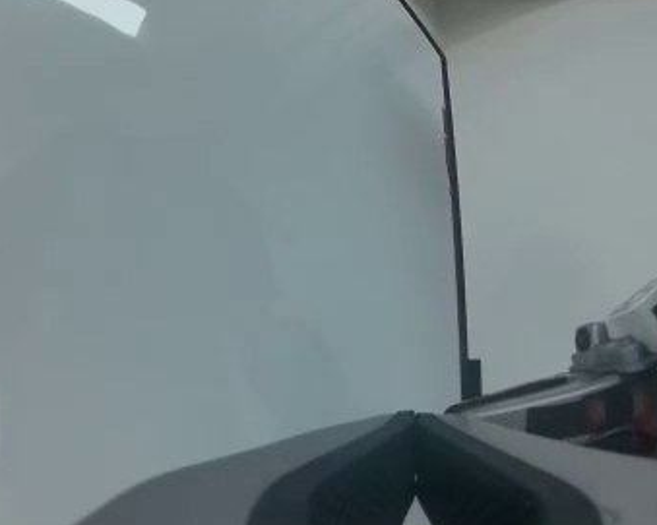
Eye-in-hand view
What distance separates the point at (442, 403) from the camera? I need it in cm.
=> 30.0 cm
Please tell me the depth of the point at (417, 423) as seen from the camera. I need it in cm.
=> 9.5 cm
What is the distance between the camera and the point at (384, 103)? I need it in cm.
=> 31.6 cm
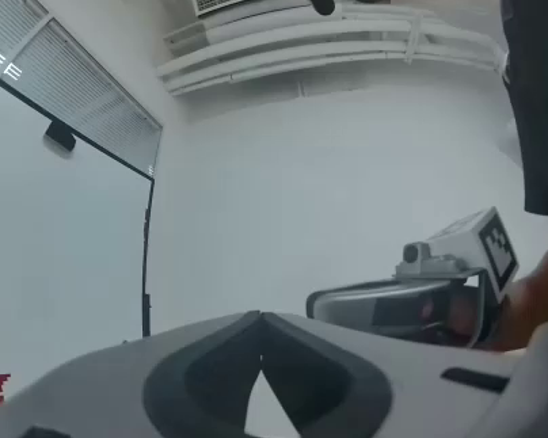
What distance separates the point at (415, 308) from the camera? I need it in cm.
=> 12.4 cm
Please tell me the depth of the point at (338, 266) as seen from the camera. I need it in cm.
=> 126.6 cm
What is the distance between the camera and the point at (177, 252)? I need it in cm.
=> 145.1 cm
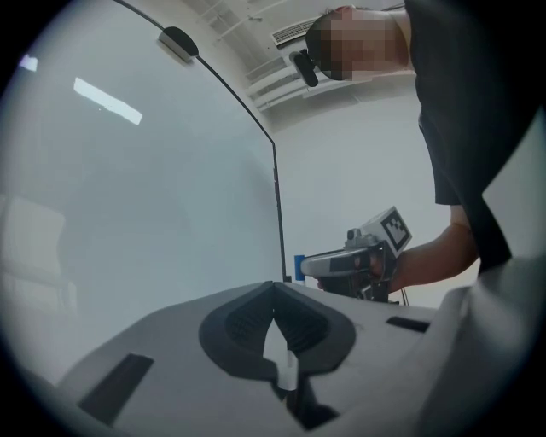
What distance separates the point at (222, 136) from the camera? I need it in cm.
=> 26.3 cm
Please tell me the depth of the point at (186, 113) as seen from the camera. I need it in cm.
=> 17.7 cm
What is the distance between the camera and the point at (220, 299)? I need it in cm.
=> 6.8 cm
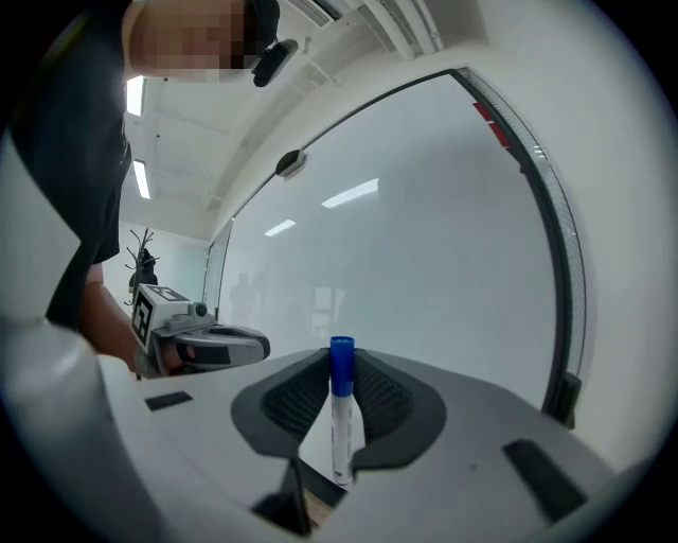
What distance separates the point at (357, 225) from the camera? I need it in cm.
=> 26.6 cm
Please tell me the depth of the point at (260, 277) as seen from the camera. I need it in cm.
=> 47.5 cm
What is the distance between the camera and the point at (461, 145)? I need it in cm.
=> 16.5 cm
